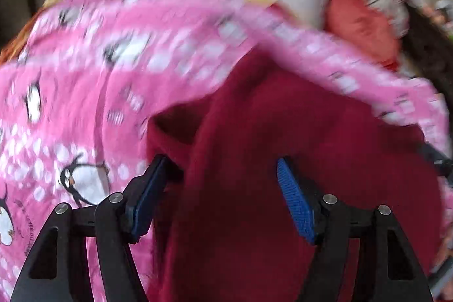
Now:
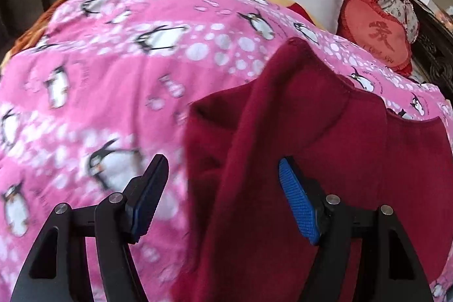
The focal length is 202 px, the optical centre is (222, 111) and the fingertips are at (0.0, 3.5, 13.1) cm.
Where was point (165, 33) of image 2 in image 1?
[131, 44]
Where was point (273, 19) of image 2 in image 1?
[245, 22]
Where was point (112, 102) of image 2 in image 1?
[78, 117]
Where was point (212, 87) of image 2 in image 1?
[172, 98]
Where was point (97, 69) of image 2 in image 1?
[66, 84]
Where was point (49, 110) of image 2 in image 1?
[27, 125]
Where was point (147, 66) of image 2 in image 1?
[111, 79]
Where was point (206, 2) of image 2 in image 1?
[174, 9]
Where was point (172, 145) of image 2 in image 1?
[134, 158]
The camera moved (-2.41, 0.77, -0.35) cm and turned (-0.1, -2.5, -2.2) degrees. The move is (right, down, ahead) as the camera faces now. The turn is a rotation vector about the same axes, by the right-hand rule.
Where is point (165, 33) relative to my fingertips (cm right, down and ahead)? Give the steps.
Same point in image 1: (131, 44)
Lens distortion: too large to triangulate
Estimated depth ~ 18.7 cm
Right of the camera ~ -5.8 cm
Down from the camera ~ -7.9 cm
From the fingertips = (right, down, depth) - fingertips = (-5.8, -7.9, 18.7) - (0.0, 3.5, 13.1) = (-5.8, -11.4, 5.6) cm
Is that point where the fingertips would close? no
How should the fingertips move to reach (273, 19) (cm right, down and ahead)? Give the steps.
Same point in image 1: (245, 22)
Lens distortion: too large to triangulate
Estimated depth ~ 25.4 cm
Right of the camera ~ 7.1 cm
Down from the camera ~ -12.8 cm
From the fingertips = (right, down, depth) - fingertips = (7.1, -12.8, 25.4) - (0.0, 3.5, 13.1) = (7.1, -16.3, 12.3) cm
Is that point where the fingertips would close? no
